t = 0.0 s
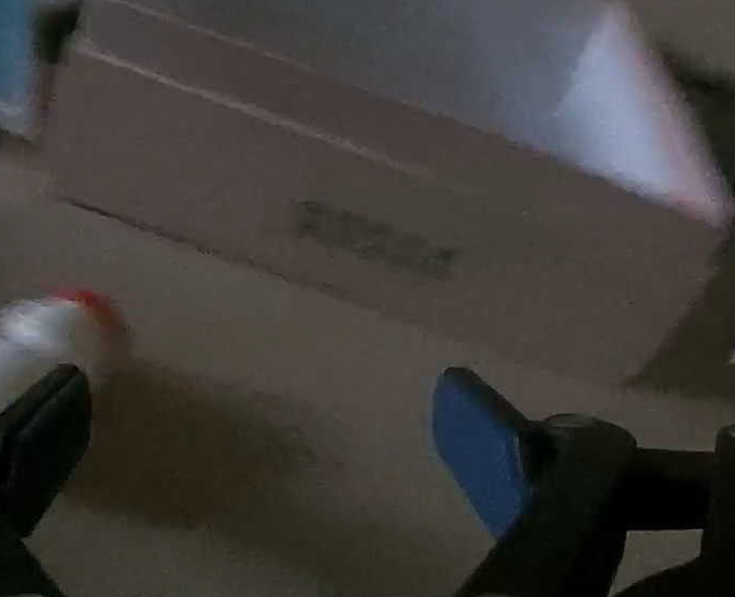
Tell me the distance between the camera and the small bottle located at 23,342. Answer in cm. approx. 14.9 cm
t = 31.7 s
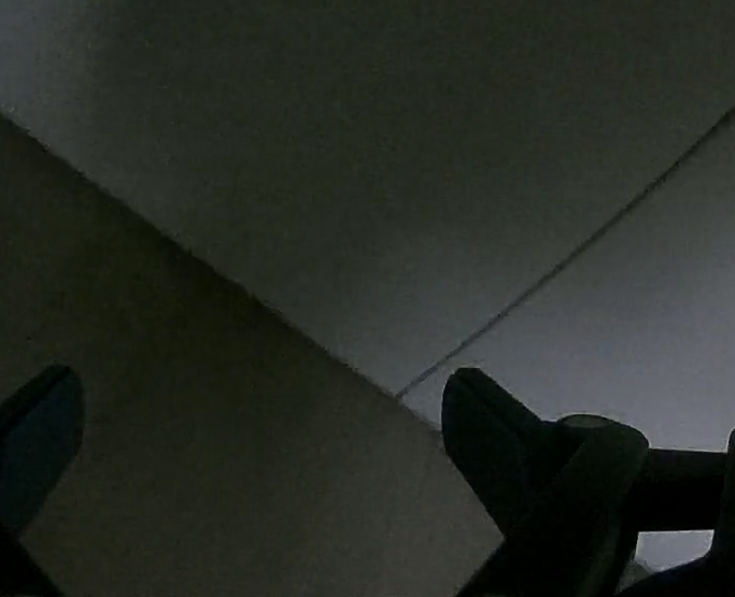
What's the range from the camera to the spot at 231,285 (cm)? approx. 46.0 cm
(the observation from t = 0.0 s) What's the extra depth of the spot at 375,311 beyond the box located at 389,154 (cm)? approx. 3.4 cm
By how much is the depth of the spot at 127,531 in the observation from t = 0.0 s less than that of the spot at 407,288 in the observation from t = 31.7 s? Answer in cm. 23.0 cm
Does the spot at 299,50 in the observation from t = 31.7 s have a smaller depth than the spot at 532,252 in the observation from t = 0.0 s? nope
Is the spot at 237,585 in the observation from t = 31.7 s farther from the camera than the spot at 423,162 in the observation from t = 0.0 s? yep
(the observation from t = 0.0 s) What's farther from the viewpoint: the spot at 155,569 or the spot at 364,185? the spot at 364,185
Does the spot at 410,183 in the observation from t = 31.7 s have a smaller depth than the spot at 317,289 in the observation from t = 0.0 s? nope
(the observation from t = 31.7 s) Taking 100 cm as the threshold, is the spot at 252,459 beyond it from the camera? nope
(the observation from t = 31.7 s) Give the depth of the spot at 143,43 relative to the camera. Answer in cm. approx. 33.9 cm
